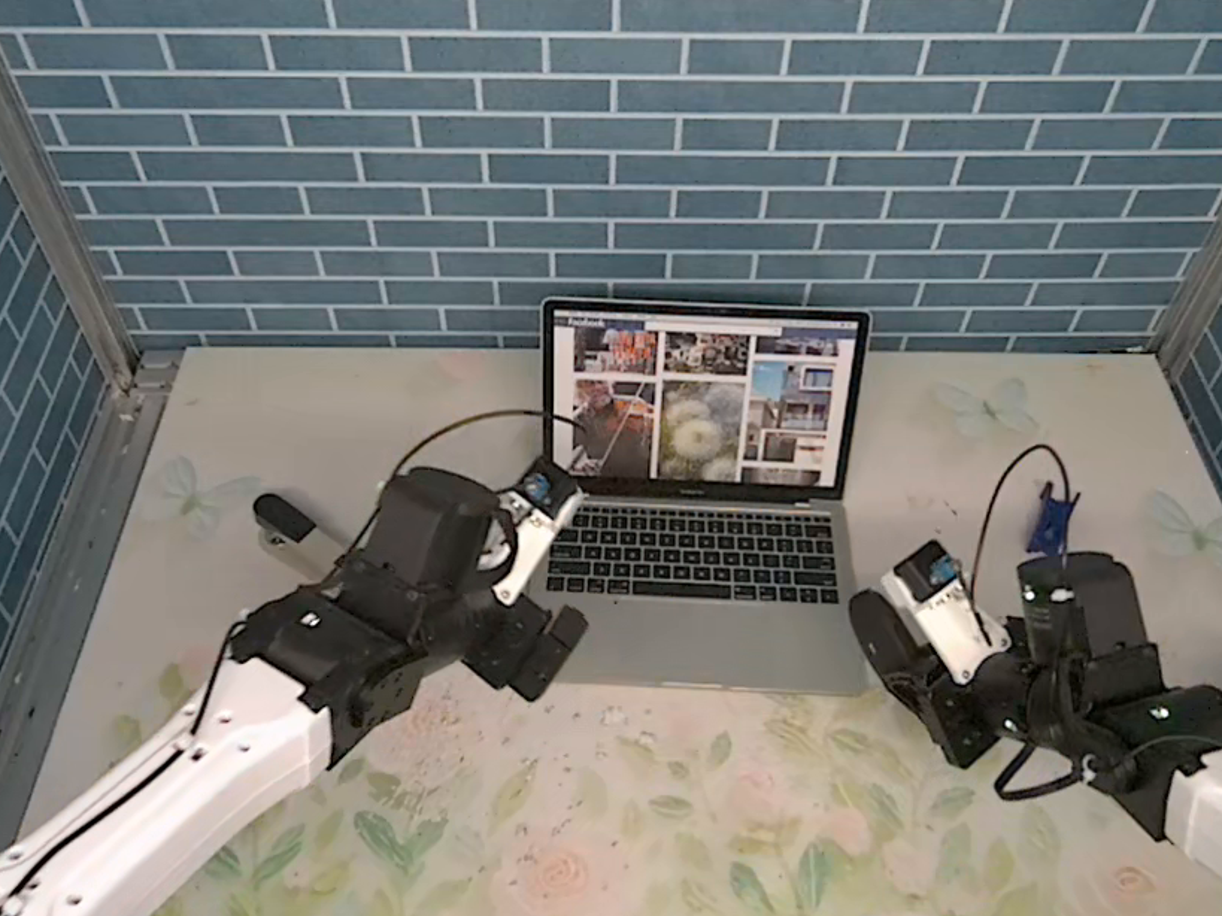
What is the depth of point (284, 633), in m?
0.57
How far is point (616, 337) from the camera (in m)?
1.03
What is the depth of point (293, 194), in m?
1.11
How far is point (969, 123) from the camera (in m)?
1.04
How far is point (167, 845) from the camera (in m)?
0.47
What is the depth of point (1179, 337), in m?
1.23
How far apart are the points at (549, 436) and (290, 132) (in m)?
0.38
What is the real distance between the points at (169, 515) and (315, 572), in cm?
18.8
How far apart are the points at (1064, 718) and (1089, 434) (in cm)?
63.2
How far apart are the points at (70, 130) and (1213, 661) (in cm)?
118.0
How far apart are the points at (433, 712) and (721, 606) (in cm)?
27.9
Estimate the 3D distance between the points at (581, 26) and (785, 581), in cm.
53.8
